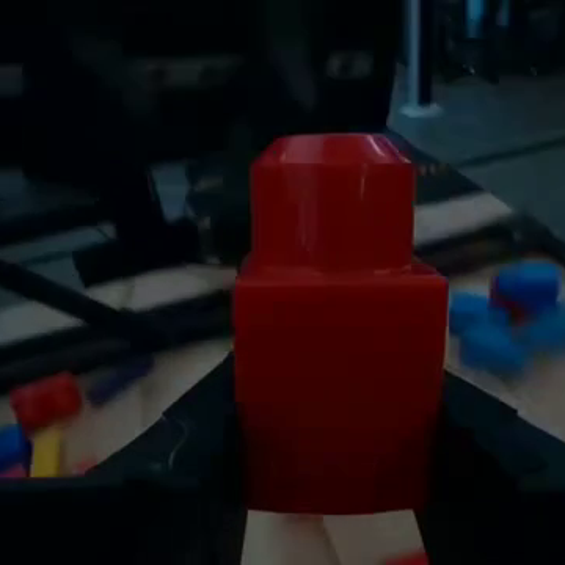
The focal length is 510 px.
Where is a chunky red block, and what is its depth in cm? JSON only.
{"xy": [335, 361], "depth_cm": 7.5}
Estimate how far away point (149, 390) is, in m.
0.547
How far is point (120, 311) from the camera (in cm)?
56.8
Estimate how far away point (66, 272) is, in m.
0.790
